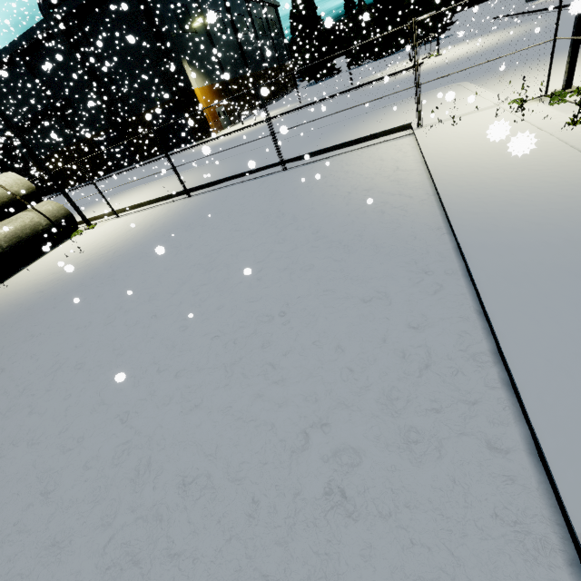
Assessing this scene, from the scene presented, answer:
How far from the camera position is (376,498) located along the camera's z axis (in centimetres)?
248

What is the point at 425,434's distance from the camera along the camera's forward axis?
275 cm

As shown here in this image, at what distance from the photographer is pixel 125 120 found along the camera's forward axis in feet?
120

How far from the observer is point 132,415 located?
413 centimetres

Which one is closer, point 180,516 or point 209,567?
point 209,567

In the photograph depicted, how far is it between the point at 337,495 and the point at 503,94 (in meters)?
14.6

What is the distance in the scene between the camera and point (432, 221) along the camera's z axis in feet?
18.3

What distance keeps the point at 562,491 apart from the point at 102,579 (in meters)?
3.91

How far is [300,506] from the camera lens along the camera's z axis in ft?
8.60

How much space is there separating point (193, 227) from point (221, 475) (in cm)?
858

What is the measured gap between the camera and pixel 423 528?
2250 millimetres

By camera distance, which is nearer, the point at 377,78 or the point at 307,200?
the point at 307,200

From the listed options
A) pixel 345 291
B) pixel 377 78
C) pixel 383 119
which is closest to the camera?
pixel 345 291

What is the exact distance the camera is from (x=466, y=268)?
428cm

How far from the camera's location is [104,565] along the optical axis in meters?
2.76

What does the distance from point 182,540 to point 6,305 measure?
1157cm

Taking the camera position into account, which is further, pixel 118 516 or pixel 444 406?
pixel 118 516

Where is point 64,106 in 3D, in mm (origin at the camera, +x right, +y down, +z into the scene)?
(-28660, -23355, 36906)

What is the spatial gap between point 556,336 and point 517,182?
3.82 meters

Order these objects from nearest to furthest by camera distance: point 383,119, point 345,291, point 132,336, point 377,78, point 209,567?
point 209,567 < point 345,291 < point 132,336 < point 383,119 < point 377,78

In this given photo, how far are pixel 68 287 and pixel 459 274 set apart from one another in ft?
36.0

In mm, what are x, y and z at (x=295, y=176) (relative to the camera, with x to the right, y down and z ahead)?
(188, -4296, 10953)

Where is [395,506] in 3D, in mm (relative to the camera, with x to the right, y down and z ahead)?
(868, 1784, 2404)
